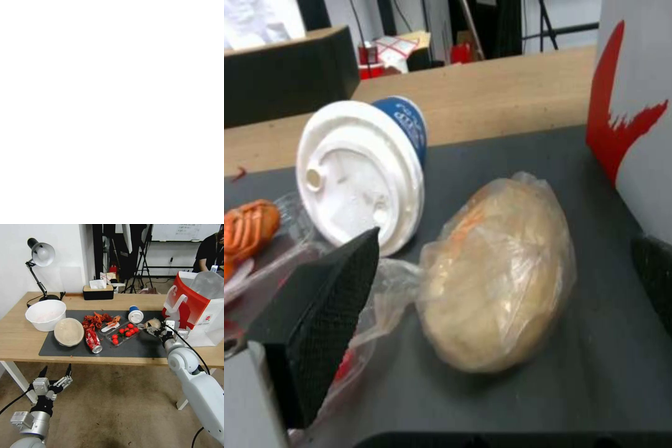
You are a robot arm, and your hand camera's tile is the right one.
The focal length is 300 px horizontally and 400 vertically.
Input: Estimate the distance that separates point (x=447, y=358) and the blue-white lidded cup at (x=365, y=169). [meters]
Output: Estimated: 0.11 m.
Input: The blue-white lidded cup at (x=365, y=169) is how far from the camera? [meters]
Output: It's roughly 0.21 m from the lens.
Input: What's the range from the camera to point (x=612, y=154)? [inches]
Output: It's 9 in away.
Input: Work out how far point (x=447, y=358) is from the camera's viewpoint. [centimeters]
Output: About 15 cm.
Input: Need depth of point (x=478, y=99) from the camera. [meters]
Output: The camera is 0.43 m from point (x=478, y=99).
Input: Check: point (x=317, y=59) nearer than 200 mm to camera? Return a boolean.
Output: false
